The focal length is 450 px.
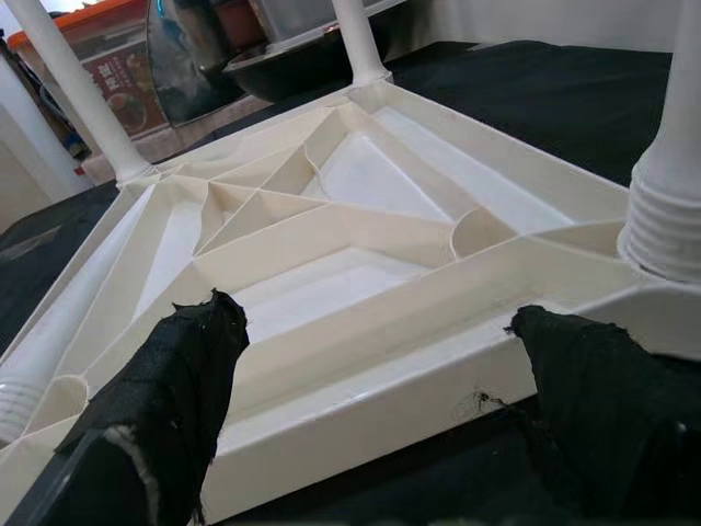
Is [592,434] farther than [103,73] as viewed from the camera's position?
No

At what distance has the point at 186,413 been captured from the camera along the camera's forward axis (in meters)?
0.071

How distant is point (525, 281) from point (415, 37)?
2.631ft

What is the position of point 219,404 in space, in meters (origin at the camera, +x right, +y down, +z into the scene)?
(-0.026, 0.027, 0.086)

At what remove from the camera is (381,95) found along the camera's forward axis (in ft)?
1.714

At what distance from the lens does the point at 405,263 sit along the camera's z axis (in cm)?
24.2

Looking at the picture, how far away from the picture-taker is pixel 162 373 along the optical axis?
2.62 inches

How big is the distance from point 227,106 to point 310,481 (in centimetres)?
99.4

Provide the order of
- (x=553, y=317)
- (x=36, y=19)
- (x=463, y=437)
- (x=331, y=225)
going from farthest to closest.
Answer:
(x=36, y=19) > (x=331, y=225) > (x=463, y=437) > (x=553, y=317)

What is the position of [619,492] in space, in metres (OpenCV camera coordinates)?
(0.041, 0.035, 0.068)

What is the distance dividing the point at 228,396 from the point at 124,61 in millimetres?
1082

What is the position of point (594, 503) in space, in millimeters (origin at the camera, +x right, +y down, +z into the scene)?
(41, 41, 76)

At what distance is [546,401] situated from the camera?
9.2 centimetres

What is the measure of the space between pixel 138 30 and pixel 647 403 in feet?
3.712

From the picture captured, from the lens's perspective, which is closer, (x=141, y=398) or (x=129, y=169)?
(x=141, y=398)

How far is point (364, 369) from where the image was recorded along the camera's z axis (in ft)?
0.579

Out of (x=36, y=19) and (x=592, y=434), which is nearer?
(x=592, y=434)

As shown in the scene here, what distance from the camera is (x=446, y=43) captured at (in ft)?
2.613

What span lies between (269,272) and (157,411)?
210mm

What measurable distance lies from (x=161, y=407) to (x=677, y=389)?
0.073 meters

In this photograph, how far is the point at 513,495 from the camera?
0.140 metres

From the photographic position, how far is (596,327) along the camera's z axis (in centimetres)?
7.9

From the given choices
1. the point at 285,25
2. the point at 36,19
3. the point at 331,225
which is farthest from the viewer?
the point at 285,25
